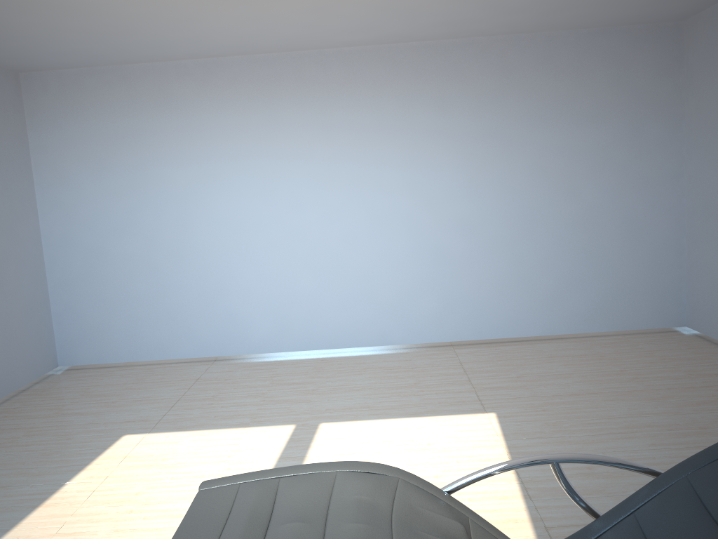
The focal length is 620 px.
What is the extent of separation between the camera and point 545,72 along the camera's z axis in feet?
19.2

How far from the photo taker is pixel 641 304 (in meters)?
6.11

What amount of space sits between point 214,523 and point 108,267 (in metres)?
4.93

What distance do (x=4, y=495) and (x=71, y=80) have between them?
399 centimetres

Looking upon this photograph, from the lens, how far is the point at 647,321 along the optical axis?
6.13m

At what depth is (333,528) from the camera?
169 centimetres

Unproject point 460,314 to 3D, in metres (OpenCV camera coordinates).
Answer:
(1.00, 0.45, 6.16)

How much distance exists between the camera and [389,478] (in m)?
1.95

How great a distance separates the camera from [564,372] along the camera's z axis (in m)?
5.10

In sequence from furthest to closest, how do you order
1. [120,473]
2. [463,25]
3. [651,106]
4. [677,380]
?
[651,106]
[463,25]
[677,380]
[120,473]

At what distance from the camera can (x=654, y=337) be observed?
5951mm

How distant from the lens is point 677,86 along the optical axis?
5.85m

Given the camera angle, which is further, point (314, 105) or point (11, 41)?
point (314, 105)

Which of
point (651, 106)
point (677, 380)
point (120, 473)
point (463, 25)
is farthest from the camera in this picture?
point (651, 106)

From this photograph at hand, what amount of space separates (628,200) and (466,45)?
214cm

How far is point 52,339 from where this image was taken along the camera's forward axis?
20.4 feet

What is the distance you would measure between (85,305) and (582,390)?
4.72 metres

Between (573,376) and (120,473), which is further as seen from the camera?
(573,376)

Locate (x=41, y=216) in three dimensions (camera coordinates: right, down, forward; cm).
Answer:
(-313, -52, 613)

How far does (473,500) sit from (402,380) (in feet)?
6.77

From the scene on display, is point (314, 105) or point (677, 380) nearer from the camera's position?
point (677, 380)

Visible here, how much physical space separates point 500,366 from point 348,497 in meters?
3.76

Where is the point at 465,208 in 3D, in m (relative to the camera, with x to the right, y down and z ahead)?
(1.04, -0.59, 6.03)
